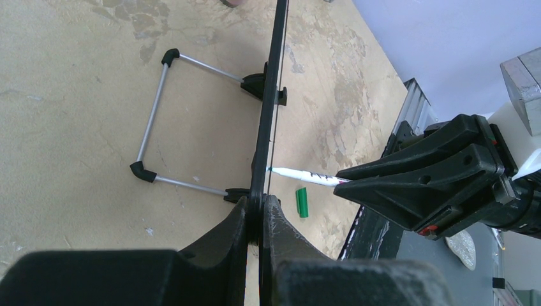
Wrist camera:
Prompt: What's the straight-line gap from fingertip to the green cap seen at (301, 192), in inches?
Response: 9.6 inches

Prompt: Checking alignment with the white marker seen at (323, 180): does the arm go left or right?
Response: right

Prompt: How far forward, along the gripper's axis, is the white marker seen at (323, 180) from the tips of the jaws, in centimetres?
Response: 7.9 centimetres

